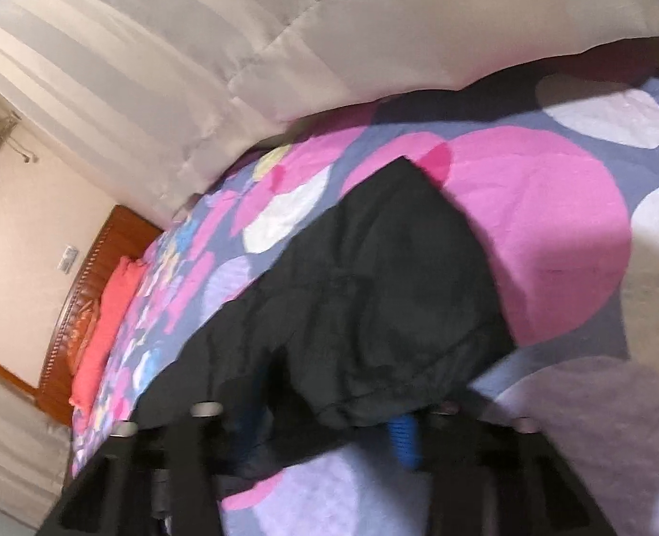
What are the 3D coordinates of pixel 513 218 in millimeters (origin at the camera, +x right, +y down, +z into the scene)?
(78, -22, 107)

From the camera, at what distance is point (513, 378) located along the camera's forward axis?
7.8 centimetres

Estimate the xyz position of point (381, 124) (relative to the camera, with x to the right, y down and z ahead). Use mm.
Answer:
(42, -117, 218)

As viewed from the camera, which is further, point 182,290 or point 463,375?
point 182,290

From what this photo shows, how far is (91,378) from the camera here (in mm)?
959

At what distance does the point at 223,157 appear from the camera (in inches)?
18.62

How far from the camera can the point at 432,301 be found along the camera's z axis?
0.314 ft

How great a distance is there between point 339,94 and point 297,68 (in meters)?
0.036

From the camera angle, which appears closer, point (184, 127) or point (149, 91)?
point (149, 91)

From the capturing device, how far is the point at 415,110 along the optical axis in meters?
0.195

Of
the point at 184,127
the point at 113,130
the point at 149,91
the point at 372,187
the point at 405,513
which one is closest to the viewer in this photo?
the point at 405,513

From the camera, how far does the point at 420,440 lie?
6.8cm

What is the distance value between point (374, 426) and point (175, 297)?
0.428 m

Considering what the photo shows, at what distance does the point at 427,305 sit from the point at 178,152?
1.863 feet

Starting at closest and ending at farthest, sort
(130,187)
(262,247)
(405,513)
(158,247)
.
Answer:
1. (405,513)
2. (262,247)
3. (130,187)
4. (158,247)

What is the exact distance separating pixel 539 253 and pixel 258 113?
1.071 ft

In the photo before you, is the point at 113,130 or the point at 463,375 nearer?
the point at 463,375

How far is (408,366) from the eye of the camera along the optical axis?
8.9 centimetres

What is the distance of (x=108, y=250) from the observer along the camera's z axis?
4.524 ft

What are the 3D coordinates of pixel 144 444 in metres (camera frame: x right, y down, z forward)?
(-0.053, 0.050, 0.061)

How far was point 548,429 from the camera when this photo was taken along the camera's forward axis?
6.1 cm

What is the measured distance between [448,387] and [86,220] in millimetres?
1996

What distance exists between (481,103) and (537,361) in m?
0.159
